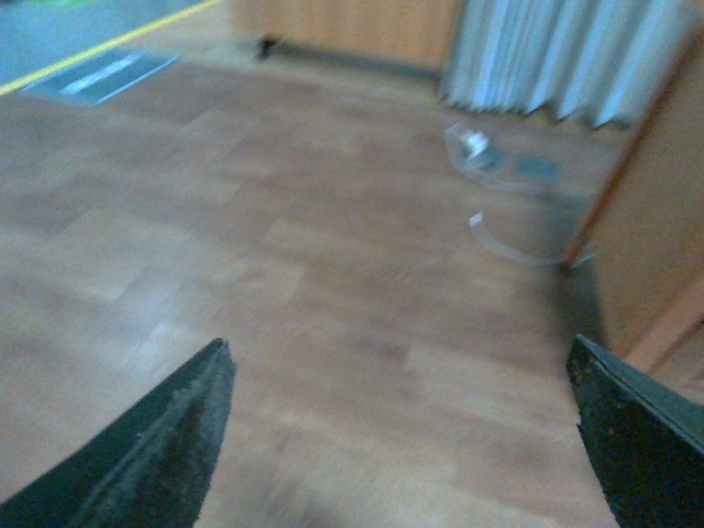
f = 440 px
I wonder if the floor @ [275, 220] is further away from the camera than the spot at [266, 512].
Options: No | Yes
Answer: Yes
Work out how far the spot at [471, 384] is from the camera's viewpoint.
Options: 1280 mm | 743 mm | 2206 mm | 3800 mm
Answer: 743 mm
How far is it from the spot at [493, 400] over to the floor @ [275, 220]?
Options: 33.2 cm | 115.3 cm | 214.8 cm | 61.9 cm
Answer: 61.9 cm
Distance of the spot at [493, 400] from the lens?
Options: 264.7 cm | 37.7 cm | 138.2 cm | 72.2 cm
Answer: 72.2 cm
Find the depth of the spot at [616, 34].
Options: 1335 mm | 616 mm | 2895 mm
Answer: 1335 mm
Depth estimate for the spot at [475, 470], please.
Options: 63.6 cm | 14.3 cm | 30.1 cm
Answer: 63.6 cm
